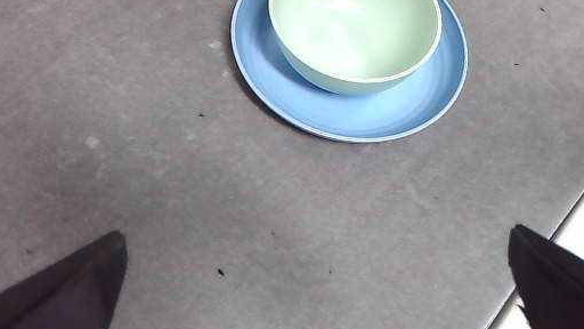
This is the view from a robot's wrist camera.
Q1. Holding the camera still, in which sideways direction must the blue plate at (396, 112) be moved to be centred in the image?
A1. Left

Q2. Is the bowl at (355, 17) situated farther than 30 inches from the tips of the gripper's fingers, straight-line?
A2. No

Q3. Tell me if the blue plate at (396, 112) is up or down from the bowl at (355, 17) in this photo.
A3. Down

